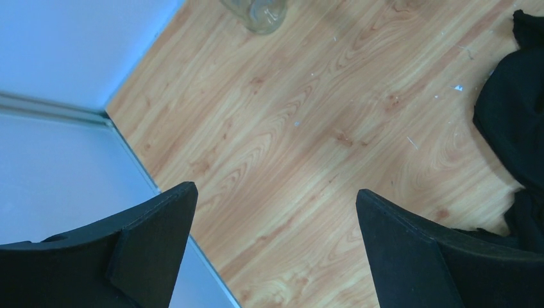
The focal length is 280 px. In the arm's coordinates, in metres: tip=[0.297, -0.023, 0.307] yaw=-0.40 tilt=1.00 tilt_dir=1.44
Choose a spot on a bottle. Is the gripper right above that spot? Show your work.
Bottle: pixel (259, 13)
Spot straight below the gripper: (350, 184)
Gap right in the image ≈ -0.155 m
Gap up in the image ≈ 0.296 m
Image right, in the arm's axes = (cos(yaw), sin(yaw)) = (cos(-0.40), sin(-0.40)) = (0.921, -0.389)
Image up, in the arm's axes = (-sin(yaw), cos(yaw)) = (0.389, 0.921)
Move = gap right * image right + gap up * image up = -0.155 * (0.921, -0.389) + 0.296 * (0.389, 0.921) = (-0.028, 0.333) m
Target = tip + move = (0.297, -0.023) + (-0.028, 0.333) = (0.269, 0.310) m
Length of the move = sqrt((-0.028)^2 + 0.333^2) = 0.334 m
Lined up (within 0.02 m)? 0.334 >= 0.02, so no
